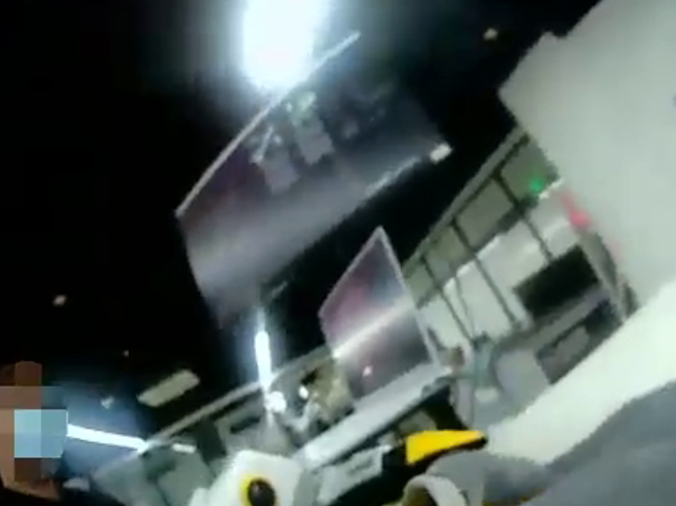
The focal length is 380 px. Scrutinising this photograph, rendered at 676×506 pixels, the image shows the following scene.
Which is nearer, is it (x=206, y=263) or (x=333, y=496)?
(x=333, y=496)

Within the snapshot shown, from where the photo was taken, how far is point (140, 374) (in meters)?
3.83

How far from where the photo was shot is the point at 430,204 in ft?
15.83

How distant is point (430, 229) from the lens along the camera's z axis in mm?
5037

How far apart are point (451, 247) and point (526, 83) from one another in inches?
101.67

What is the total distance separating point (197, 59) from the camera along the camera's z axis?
186.8 cm

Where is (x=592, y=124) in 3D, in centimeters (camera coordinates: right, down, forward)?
(173.2, -105.7, 222.3)

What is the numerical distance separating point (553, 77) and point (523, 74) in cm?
28.2

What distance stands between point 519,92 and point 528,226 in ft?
5.08

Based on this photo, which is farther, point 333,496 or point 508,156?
point 508,156

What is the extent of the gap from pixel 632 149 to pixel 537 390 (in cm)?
182.5

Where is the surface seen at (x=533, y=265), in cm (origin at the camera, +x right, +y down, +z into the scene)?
(206.8, 8.2, 368.2)

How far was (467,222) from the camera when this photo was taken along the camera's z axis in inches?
175.81

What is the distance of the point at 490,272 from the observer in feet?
14.09

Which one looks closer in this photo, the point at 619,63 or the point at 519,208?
the point at 619,63

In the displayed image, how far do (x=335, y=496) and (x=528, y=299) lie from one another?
395.8cm

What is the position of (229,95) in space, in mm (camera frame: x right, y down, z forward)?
(-732, -1002, 2205)

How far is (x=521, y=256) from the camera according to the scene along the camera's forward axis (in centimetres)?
382.0

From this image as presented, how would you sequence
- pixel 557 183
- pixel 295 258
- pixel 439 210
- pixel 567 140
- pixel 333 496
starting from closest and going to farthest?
pixel 333 496 → pixel 295 258 → pixel 567 140 → pixel 557 183 → pixel 439 210

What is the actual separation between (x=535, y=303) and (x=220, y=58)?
3.60 metres

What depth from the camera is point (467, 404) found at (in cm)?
240.8

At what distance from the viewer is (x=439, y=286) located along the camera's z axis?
5201mm

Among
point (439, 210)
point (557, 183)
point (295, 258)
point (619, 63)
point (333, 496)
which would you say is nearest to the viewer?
point (333, 496)
